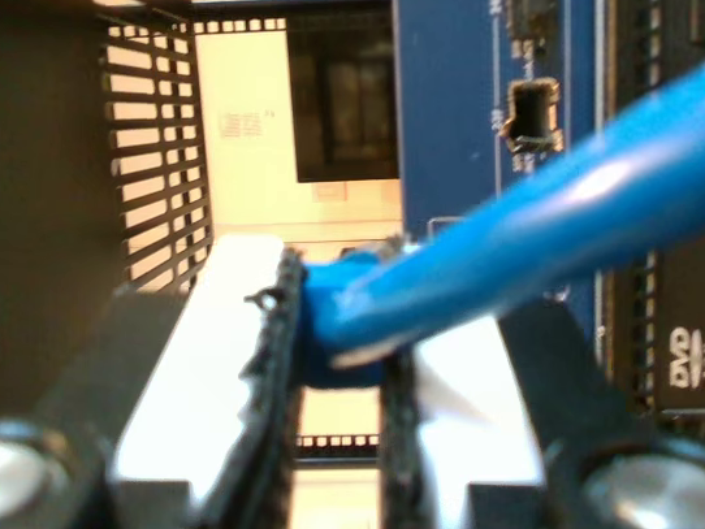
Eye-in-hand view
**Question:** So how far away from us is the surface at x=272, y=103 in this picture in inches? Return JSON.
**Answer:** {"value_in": 101.7}

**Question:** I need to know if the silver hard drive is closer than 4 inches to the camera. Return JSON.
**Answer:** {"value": null}

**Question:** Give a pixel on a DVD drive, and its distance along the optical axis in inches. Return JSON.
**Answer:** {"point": [693, 345], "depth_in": 6.8}

